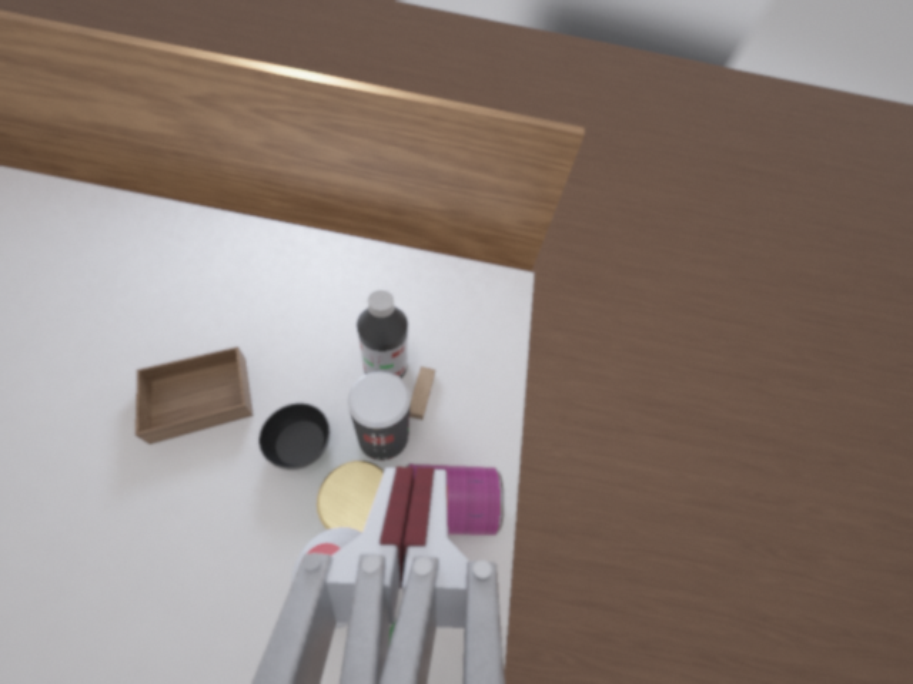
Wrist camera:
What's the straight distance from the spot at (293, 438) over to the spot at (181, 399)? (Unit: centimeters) 16 centimeters
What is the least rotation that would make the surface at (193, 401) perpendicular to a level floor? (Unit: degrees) 90°
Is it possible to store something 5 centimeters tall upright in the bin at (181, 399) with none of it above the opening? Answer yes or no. No
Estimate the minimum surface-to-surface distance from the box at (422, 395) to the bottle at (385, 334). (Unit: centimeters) 2 centimeters
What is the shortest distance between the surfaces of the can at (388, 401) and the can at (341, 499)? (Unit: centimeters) 1 centimeter
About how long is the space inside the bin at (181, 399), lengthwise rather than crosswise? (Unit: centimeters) 11 centimeters
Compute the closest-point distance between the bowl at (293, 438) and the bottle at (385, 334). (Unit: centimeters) 8 centimeters
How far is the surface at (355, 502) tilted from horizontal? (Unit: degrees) 0°
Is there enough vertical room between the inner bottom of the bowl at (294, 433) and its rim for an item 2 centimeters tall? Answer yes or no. Yes
